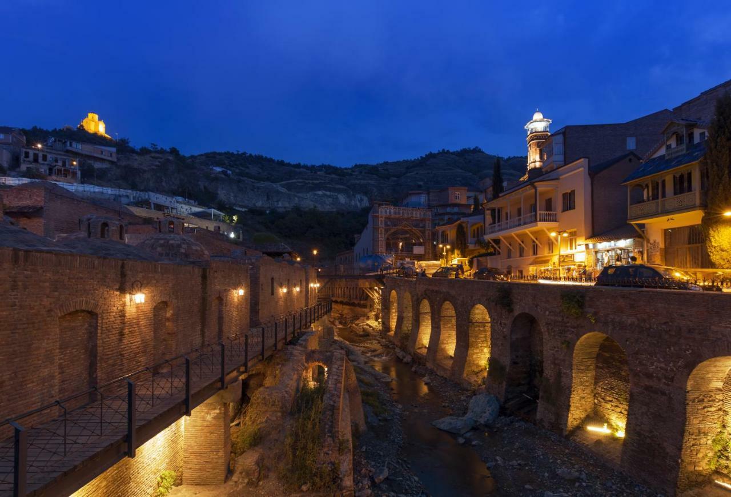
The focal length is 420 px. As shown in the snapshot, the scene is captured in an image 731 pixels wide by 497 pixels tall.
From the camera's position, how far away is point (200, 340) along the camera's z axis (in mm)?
16203

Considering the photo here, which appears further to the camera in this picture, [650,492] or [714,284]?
[714,284]

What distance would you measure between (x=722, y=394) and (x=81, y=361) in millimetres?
16658

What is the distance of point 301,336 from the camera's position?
23.2 m

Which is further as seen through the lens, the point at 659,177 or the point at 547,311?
the point at 659,177

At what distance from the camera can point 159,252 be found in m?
19.3

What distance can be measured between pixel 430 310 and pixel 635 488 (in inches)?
723

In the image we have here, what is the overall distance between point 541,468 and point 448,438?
4.39m

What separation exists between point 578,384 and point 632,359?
324cm

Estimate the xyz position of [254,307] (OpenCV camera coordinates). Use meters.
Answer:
(-5.95, 3.16, 22.53)

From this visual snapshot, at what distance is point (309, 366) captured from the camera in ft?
63.3

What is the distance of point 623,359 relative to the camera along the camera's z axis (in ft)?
50.6

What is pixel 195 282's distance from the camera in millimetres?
15578

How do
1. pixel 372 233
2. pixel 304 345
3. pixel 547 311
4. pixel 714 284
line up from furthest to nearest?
pixel 372 233
pixel 304 345
pixel 547 311
pixel 714 284

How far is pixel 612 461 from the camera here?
13578 millimetres

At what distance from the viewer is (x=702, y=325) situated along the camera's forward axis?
36.4ft

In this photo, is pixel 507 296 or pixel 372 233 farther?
pixel 372 233

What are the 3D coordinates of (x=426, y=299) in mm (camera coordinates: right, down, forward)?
(4629, 3811, 31734)

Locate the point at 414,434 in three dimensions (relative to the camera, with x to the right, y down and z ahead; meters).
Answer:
(2.17, 8.26, 18.70)

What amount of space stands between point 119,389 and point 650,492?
14.8m

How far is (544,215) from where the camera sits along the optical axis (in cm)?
3075

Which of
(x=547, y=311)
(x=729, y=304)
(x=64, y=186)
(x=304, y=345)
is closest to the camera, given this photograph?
(x=729, y=304)

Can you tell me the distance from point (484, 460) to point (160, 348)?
40.6 ft
